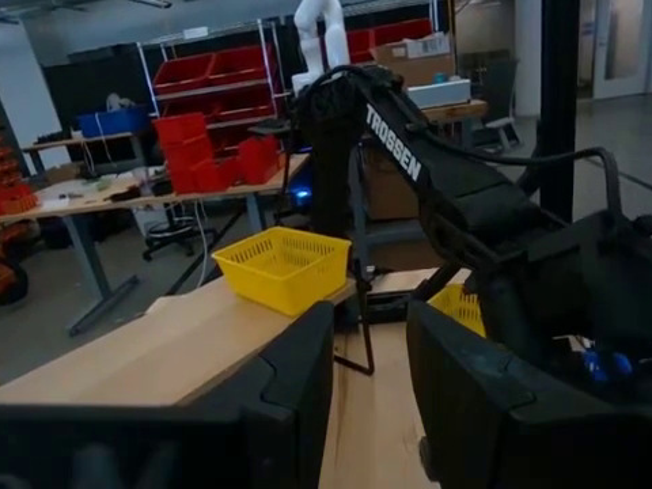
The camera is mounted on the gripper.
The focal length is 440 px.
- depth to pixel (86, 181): 290cm
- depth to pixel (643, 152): 435cm
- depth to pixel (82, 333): 269cm
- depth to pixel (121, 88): 463cm
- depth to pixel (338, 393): 59cm
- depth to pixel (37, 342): 266cm
